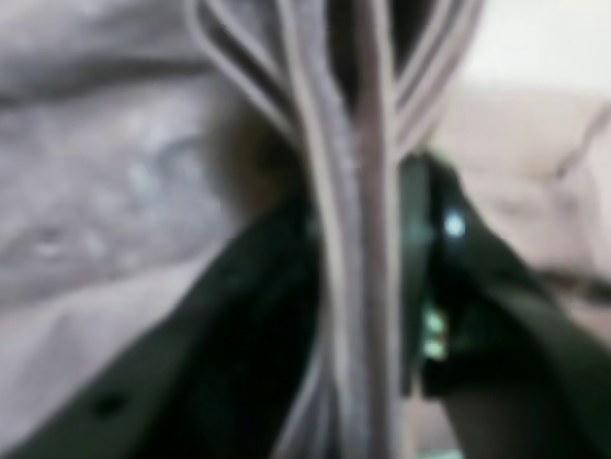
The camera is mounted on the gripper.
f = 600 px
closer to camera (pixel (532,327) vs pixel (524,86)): Pixel (532,327)
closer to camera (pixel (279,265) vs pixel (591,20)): Pixel (279,265)
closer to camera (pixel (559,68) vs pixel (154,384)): Pixel (154,384)
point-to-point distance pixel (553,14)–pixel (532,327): 24.8 cm
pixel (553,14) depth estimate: 27.2 cm
